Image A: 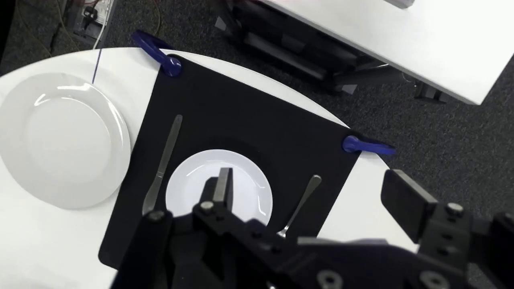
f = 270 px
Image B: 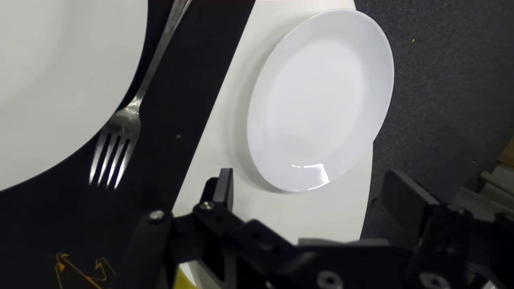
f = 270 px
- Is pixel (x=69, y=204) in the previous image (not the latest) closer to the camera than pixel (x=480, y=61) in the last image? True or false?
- True
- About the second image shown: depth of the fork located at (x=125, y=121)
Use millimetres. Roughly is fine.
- 205 mm
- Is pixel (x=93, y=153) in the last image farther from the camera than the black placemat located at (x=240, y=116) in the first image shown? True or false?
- False
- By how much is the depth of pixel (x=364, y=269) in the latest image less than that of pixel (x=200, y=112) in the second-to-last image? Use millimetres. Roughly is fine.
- 400 mm
